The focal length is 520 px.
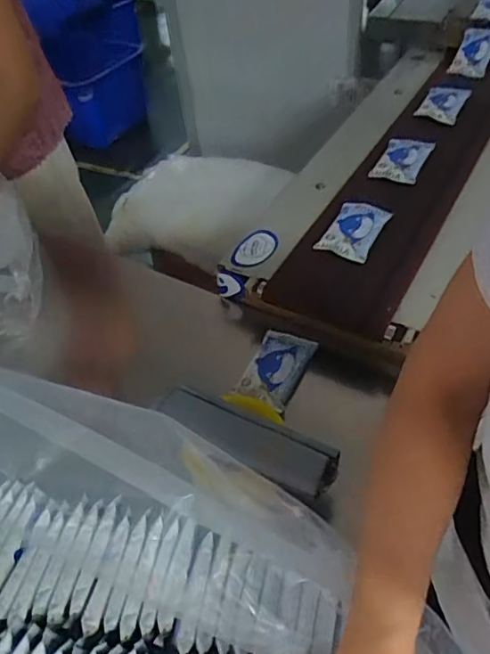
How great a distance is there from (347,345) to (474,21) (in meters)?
1.084

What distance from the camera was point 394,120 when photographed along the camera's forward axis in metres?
1.187

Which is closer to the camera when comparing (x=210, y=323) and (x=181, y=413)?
(x=181, y=413)

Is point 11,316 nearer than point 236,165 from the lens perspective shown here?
Yes

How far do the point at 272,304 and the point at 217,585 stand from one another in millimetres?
423

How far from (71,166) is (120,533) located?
93.0cm

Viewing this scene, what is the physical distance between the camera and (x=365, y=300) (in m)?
0.801

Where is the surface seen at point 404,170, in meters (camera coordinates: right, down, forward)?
(0.309, -0.302, 1.004)

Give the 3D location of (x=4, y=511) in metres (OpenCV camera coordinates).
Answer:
(-0.284, 0.218, 0.614)

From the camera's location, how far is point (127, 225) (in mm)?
1331

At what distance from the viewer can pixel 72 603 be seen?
0.543 meters

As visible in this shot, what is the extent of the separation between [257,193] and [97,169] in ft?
4.935

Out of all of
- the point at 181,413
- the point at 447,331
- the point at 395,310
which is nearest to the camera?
the point at 447,331

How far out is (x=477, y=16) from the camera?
4.478ft

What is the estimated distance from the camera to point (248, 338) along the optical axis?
1010mm

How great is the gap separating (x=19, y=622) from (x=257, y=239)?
64.5 centimetres

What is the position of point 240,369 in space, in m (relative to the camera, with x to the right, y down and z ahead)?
(-0.009, 0.095, 1.163)

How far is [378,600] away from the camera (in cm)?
35.3

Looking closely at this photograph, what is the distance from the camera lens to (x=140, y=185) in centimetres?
147.1

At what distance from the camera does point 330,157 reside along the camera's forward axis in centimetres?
108.8

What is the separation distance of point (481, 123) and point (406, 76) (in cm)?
26.8

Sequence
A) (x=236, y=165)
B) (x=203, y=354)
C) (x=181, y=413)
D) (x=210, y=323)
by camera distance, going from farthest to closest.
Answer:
(x=236, y=165) > (x=203, y=354) > (x=210, y=323) > (x=181, y=413)

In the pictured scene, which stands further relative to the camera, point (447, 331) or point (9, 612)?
point (9, 612)
